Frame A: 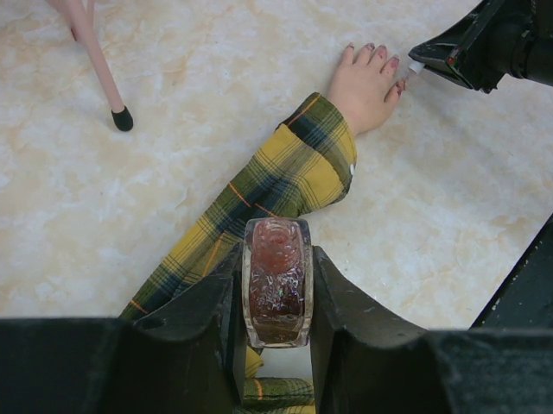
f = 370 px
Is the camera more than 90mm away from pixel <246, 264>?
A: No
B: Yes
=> B
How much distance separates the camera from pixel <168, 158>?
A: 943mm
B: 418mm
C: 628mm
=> B
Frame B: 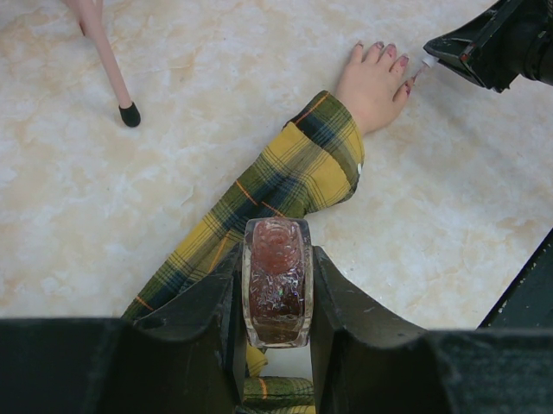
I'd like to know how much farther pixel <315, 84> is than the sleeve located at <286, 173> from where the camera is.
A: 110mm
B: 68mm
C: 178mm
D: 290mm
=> A
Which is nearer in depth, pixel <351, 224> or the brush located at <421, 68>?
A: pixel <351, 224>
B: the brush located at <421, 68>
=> A
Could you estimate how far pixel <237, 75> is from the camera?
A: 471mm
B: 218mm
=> A
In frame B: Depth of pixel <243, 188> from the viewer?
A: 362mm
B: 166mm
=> A
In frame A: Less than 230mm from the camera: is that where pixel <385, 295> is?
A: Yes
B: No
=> B
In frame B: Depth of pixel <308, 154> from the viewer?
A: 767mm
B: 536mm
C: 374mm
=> C
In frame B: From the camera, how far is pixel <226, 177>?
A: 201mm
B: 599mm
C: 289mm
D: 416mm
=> D
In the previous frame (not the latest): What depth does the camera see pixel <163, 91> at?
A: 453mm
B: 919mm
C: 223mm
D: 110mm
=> A
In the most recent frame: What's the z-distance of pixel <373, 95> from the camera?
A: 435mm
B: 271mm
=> A
